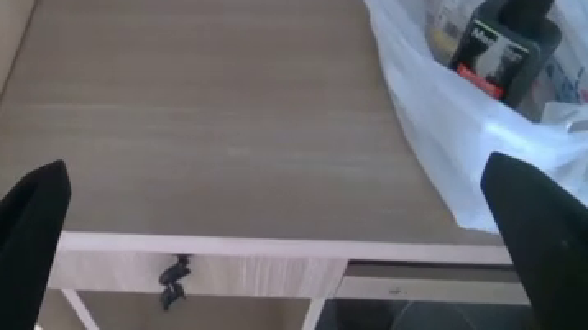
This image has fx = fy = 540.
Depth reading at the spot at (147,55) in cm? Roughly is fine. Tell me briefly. Estimated at 53cm.
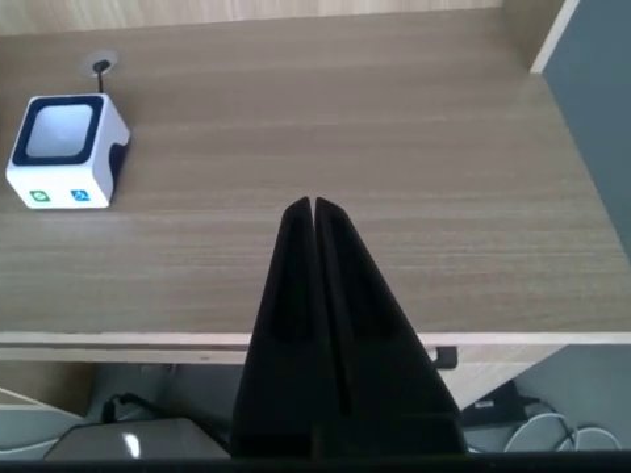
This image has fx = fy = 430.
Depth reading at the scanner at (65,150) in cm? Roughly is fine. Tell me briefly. Estimated at 41cm.
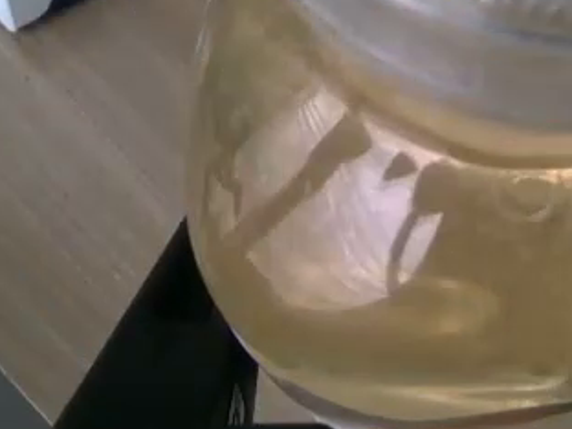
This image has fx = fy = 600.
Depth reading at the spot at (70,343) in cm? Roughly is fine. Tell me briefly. Estimated at 38cm.
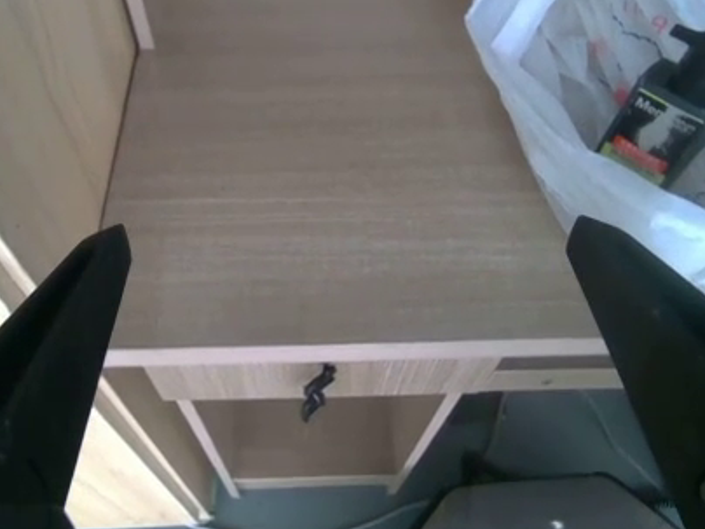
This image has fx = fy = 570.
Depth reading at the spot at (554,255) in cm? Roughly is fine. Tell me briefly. Estimated at 46cm.
